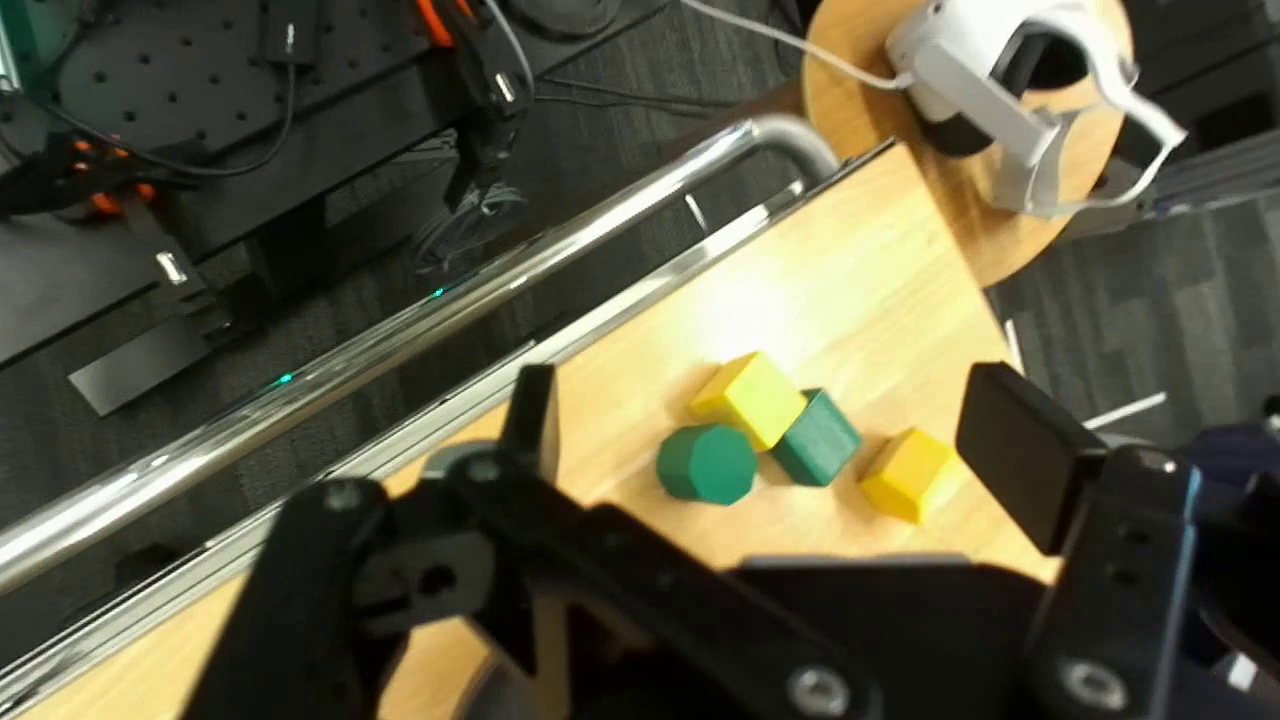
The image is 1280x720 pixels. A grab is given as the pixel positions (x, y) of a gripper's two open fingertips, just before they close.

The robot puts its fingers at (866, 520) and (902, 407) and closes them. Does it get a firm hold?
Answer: Yes

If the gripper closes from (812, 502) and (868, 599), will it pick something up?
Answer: No

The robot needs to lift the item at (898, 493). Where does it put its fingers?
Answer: [[863, 535], [927, 410]]

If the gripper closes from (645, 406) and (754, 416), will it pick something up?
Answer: No

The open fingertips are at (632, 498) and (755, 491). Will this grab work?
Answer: Yes

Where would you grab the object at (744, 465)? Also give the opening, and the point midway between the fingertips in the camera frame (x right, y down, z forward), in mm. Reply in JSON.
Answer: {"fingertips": [[691, 520], [700, 404]], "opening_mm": 59, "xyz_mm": [28, 51, 376]}

